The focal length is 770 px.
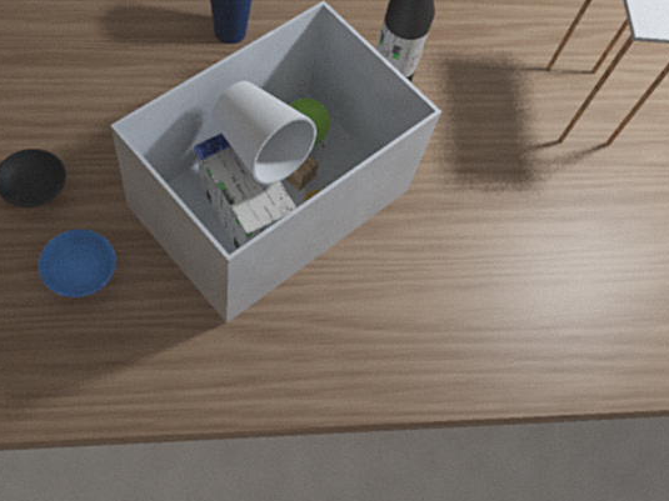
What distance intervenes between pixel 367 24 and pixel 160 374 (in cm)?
59.8

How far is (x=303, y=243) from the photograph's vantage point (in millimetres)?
873

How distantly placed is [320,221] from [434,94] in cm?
33.8

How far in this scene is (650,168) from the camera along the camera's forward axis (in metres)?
1.086

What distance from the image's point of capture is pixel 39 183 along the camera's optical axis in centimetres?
94.3

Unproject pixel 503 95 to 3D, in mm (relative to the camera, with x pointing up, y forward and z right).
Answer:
(220, 1109, 239)

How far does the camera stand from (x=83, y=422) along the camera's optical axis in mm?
824

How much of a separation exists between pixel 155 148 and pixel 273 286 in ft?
0.701

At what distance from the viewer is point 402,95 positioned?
2.945 ft

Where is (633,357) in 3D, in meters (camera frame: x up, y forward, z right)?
(-0.131, 0.951, 0.362)

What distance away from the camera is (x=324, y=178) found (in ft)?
3.293

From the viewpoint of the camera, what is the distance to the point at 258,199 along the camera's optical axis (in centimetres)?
88.8

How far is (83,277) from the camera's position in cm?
89.5

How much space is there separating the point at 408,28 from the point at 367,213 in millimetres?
234
